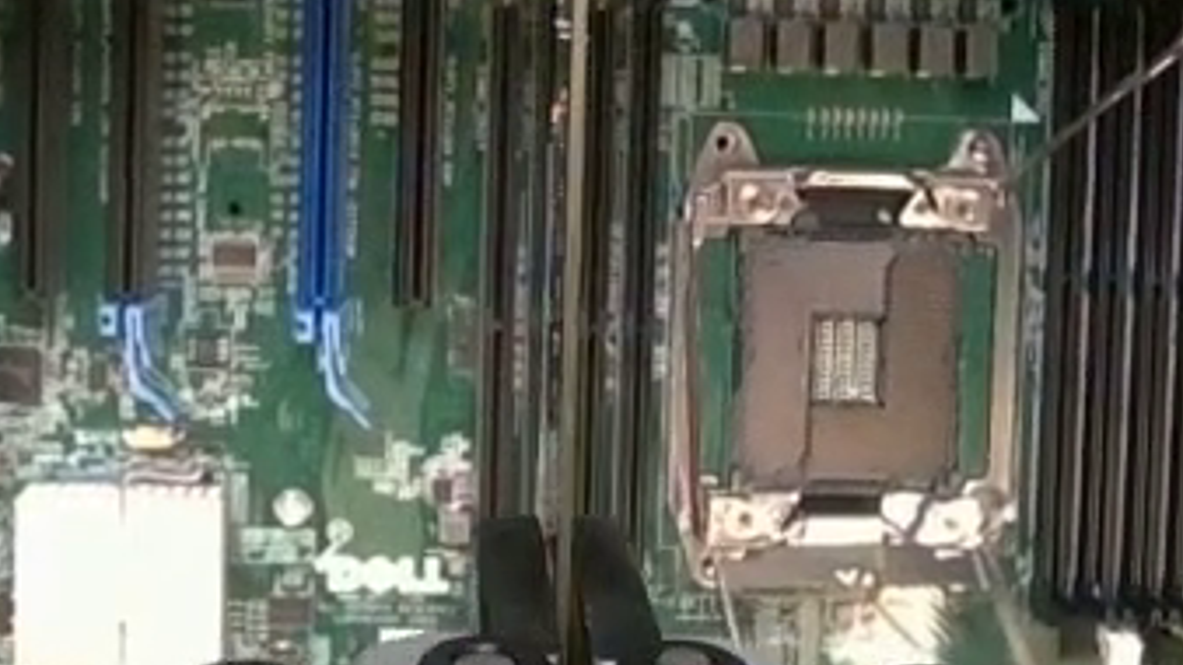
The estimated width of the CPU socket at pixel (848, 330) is 76 millimeters.
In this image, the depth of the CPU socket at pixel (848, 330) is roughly 304 millimeters.
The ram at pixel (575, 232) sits 301 millimeters from the camera.
